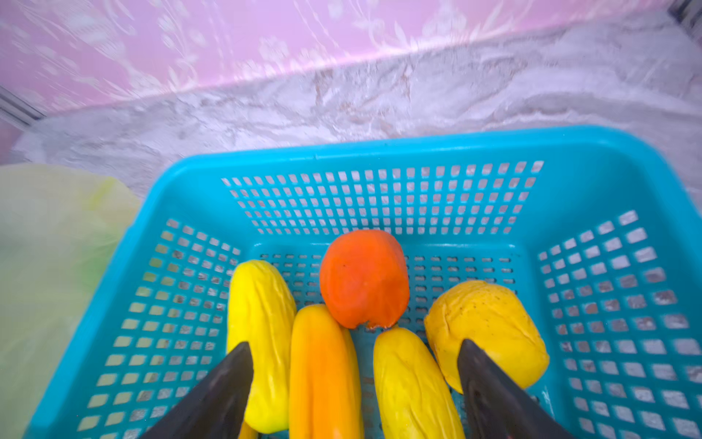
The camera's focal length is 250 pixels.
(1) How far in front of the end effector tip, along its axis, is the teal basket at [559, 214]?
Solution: 4.0 inches
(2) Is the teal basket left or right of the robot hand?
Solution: right
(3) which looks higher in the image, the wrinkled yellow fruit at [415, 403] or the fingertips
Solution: the fingertips
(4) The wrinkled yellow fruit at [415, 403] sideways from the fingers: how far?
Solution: 1.6 inches right
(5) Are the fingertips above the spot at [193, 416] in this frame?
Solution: yes
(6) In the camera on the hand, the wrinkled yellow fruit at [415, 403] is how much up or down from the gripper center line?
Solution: 3.2 inches down
